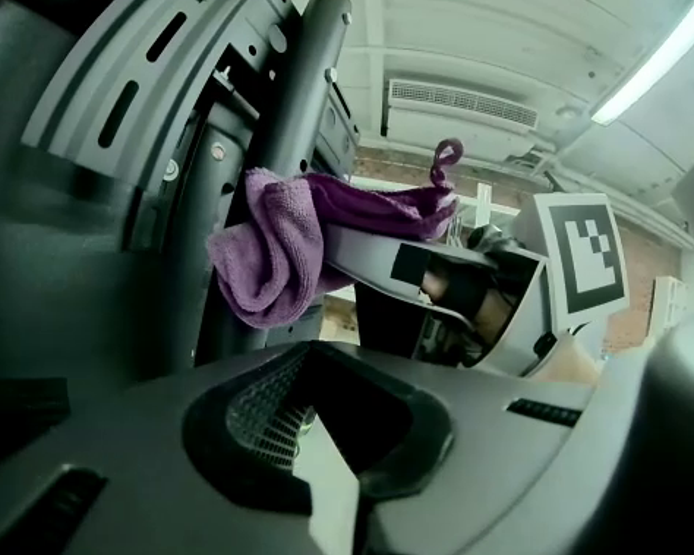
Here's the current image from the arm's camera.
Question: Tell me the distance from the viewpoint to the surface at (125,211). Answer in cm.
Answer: Approximately 10.0 centimeters.

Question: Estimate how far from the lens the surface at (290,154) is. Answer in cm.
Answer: 13.5 centimeters or so.

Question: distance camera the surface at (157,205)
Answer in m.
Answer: That's 0.123 meters.

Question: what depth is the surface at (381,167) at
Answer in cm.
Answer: It's roughly 218.3 centimeters from the lens.

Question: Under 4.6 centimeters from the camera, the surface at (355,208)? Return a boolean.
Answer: False

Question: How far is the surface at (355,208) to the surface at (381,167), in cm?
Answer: About 238.4 centimeters apart.

